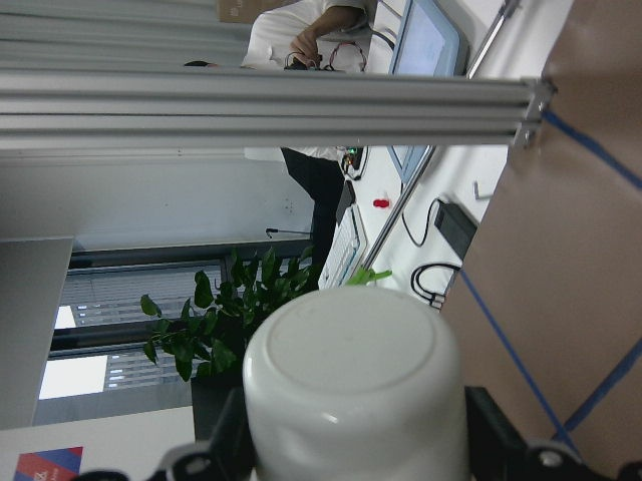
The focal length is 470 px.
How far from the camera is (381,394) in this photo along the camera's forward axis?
0.349 ft

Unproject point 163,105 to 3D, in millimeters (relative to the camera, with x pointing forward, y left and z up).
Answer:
(371, 127, 107)

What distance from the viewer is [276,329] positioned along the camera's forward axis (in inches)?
5.18

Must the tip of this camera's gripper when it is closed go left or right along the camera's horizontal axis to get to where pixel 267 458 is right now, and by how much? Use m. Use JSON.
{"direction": "left", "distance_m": 0.026}

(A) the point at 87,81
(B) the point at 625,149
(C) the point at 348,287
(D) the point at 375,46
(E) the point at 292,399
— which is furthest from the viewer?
(D) the point at 375,46

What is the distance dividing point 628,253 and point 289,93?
0.317 m

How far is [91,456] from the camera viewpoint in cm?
231.4

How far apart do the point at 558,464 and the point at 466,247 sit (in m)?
0.627

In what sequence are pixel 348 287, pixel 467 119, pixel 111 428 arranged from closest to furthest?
pixel 348 287
pixel 467 119
pixel 111 428

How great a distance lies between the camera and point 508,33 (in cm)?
63.1

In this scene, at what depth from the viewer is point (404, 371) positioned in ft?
0.369

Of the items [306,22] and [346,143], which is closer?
[346,143]

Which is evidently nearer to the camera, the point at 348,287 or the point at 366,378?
the point at 366,378

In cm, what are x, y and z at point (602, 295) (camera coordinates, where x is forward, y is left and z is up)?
(42.3, -25.4, -5.0)

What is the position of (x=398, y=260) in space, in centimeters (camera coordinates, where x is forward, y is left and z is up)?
(101.0, -16.4, -4.2)

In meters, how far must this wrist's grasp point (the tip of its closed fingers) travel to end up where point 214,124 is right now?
0.296

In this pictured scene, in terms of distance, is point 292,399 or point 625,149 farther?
point 625,149

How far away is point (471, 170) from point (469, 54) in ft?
0.582

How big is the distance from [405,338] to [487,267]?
499mm

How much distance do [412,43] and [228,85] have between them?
1.822 ft

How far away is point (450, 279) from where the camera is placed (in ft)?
2.380

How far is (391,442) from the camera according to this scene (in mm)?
104

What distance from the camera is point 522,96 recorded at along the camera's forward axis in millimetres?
451

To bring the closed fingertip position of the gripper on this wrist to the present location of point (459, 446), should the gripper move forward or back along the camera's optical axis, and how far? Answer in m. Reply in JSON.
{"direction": "back", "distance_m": 0.035}

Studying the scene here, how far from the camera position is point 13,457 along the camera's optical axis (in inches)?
88.20

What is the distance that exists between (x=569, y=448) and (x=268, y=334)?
46.9 cm

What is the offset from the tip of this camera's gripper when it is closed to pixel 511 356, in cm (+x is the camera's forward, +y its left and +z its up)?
(39.2, -21.1, -8.0)
